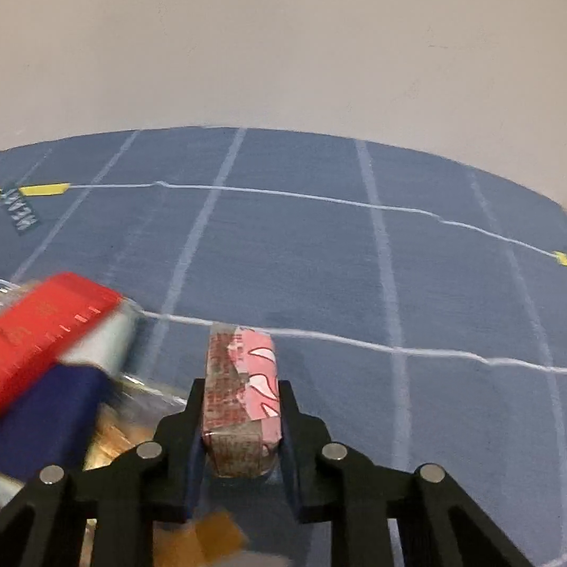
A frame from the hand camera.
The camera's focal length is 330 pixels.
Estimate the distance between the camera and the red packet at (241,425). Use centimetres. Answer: ~8.9 cm
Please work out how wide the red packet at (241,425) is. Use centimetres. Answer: ~2.3 cm
